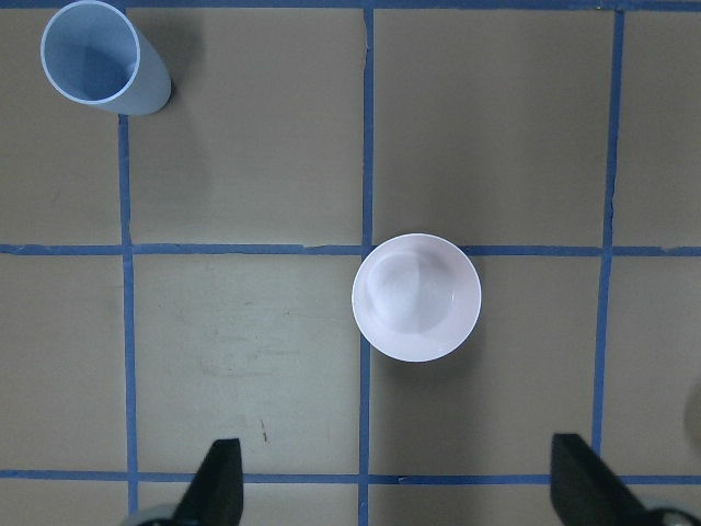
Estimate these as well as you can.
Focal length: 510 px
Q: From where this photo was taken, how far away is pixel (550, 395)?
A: 531mm
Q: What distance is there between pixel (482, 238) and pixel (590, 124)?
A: 151mm
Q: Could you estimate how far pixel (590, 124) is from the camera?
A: 497mm
